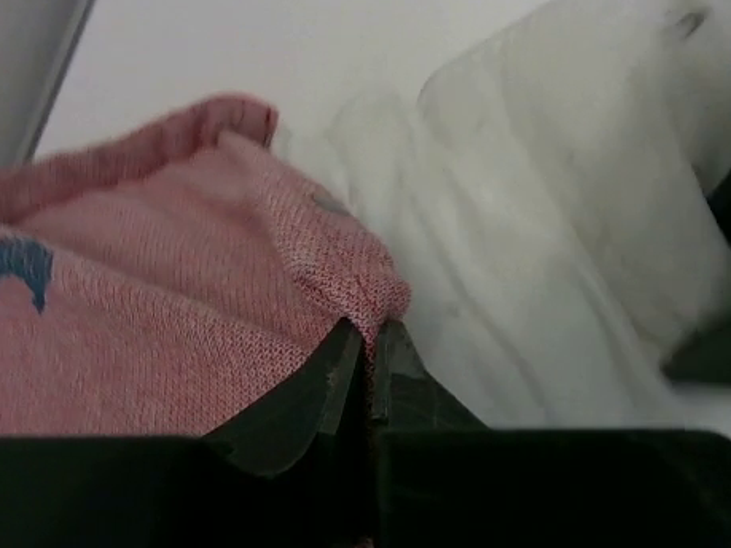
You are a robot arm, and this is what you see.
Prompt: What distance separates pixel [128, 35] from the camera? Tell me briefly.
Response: Its depth is about 51.5 centimeters.

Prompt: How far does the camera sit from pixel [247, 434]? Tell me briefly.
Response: Its depth is about 8.1 centimeters.

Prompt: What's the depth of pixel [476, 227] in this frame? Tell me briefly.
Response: Somewhere near 23.1 centimeters.

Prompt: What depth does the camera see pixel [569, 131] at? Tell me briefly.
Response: Looks like 23.0 centimeters.

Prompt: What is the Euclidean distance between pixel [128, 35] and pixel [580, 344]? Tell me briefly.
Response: It's about 46.0 centimeters.

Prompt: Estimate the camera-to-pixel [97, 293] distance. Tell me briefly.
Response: Pixel [97, 293] sits about 20.9 centimeters away.

